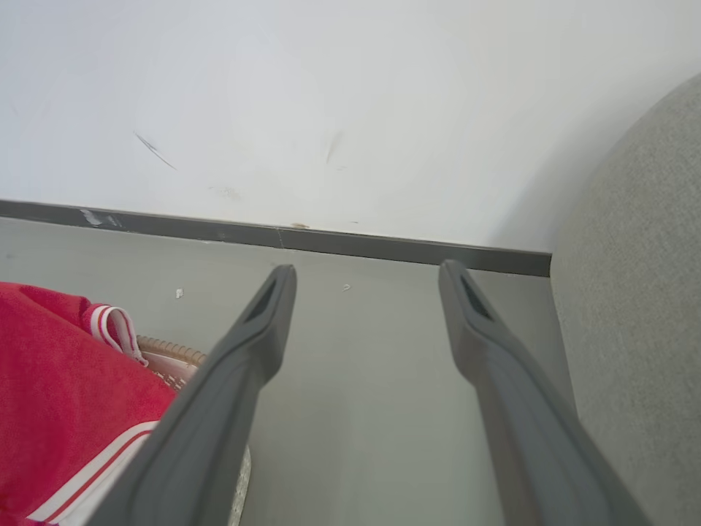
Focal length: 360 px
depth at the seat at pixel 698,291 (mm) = 175
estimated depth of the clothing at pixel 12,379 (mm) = 230
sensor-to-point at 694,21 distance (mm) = 258
